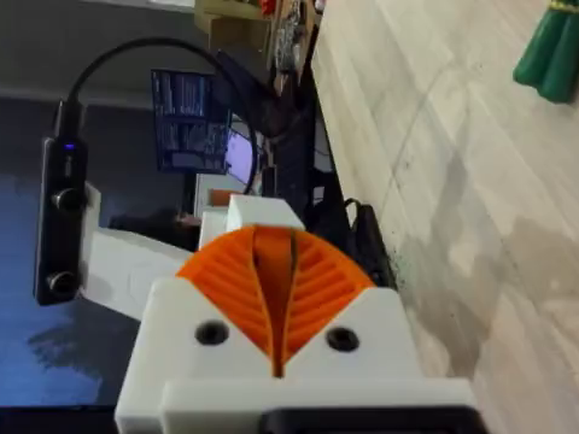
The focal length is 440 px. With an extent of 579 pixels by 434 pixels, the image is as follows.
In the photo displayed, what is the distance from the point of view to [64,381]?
1.40 metres

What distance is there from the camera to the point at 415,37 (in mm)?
404

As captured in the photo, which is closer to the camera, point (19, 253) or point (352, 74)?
point (352, 74)

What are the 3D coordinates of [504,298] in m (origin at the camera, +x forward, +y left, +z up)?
(0.285, -0.135, -0.051)

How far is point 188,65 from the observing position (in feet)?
6.14

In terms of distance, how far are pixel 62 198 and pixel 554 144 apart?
12.08 inches

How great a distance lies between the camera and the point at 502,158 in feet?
0.95

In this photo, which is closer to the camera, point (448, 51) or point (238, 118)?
point (448, 51)

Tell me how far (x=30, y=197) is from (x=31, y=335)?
21.31 inches

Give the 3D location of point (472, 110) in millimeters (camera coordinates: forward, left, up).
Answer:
(323, -131, 77)

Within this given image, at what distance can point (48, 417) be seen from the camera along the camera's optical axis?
1.19 metres

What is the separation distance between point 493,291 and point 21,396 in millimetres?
1518

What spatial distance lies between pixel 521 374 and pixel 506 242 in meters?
0.08

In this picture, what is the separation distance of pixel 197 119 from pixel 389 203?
1.13m

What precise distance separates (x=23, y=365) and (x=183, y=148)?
0.88 metres

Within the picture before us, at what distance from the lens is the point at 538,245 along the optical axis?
0.852ft

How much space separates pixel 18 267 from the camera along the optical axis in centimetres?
151.7

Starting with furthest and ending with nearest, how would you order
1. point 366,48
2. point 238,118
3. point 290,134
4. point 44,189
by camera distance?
point 238,118 → point 290,134 → point 366,48 → point 44,189

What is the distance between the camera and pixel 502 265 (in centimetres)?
28.8

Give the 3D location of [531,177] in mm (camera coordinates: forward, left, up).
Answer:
(266, -141, 23)

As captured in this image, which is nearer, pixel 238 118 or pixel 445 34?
pixel 445 34

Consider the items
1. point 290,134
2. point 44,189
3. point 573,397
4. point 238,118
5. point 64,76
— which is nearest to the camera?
point 573,397

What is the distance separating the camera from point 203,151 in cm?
154.5
